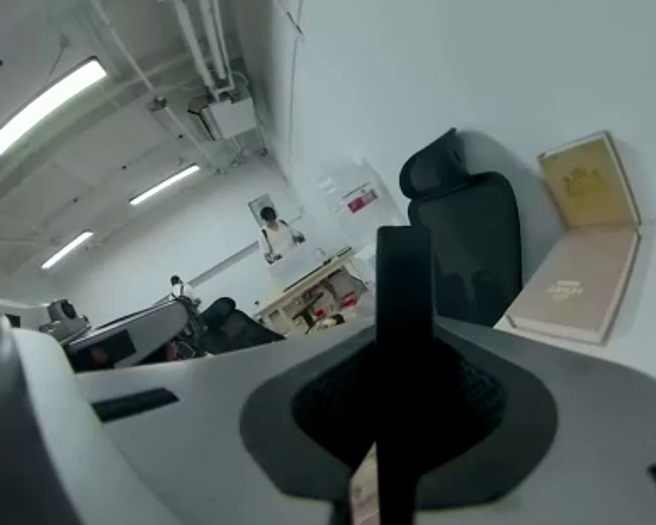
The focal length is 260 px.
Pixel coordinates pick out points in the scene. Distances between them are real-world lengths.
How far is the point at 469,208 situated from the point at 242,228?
5.29 meters

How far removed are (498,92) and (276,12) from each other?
163.8cm

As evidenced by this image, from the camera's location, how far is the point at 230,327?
1973mm

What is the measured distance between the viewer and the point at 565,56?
22.5 cm

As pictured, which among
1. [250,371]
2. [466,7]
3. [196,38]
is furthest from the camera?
[196,38]

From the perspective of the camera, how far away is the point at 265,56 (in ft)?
6.36

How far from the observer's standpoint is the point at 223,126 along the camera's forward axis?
3.05 meters

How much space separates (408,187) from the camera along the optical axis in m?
0.83

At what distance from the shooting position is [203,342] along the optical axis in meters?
1.85

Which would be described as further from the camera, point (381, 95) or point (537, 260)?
point (381, 95)

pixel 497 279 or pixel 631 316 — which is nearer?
pixel 631 316

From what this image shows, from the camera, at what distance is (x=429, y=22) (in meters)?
0.43

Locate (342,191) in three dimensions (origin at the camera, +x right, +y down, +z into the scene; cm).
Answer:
(6.4, -35.8, 128.7)

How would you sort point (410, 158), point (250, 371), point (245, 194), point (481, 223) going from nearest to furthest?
point (250, 371) → point (481, 223) → point (410, 158) → point (245, 194)

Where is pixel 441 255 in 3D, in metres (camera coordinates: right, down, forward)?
(0.401, -0.012, 0.877)

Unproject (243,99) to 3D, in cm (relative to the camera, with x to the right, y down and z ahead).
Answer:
(-108.9, -180.7, 268.0)

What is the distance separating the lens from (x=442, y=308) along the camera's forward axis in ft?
3.15

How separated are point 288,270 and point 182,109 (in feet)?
8.07

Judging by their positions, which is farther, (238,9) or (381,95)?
(238,9)

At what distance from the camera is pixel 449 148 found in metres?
0.53

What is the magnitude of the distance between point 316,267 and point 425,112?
1981 millimetres

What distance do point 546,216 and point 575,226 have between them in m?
0.11

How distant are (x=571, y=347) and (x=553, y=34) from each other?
0.54 m
